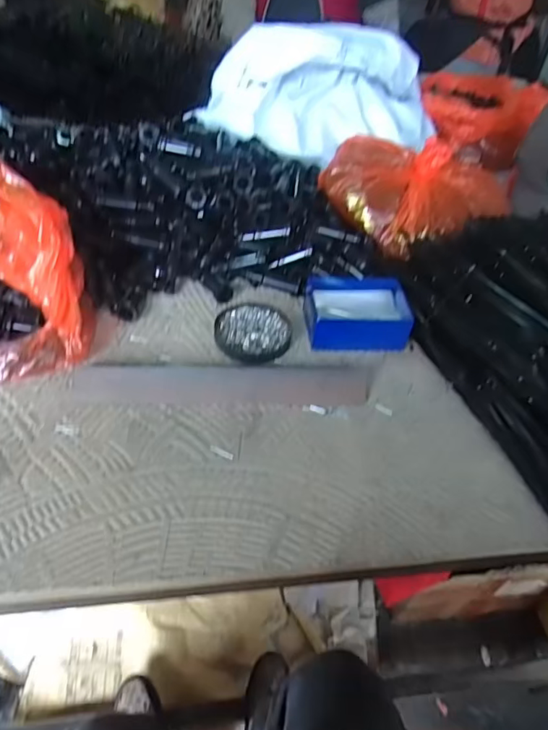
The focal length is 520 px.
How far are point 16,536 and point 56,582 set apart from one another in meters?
0.051

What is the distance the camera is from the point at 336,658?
55.7 cm

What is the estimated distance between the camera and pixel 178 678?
3.056ft

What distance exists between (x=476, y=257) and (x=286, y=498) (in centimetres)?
37.7

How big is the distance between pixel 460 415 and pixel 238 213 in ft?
1.175

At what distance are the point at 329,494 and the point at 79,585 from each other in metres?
0.207

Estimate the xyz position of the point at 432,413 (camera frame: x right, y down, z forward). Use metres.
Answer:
(0.163, 0.050, 0.532)

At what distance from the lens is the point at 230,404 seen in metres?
0.509

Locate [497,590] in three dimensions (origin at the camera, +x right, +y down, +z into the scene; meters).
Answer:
(0.448, 0.451, 1.040)

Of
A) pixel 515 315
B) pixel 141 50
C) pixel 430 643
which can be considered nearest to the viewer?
pixel 515 315

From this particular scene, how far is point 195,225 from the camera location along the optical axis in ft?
2.127

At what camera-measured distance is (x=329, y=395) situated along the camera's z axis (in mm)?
528

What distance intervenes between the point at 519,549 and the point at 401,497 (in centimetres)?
10.1

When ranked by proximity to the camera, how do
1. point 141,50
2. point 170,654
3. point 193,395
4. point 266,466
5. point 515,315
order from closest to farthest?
point 266,466 < point 193,395 < point 515,315 < point 141,50 < point 170,654

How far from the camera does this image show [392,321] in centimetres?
60.3

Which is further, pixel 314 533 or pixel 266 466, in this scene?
pixel 266 466

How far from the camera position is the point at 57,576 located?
1.236 ft

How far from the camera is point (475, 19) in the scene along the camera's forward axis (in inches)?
92.95

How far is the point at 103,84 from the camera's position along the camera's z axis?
84.2cm

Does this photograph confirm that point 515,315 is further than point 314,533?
Yes

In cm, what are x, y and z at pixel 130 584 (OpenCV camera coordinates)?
(-10.4, 16.0, 37.9)

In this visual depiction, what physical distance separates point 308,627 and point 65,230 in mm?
900
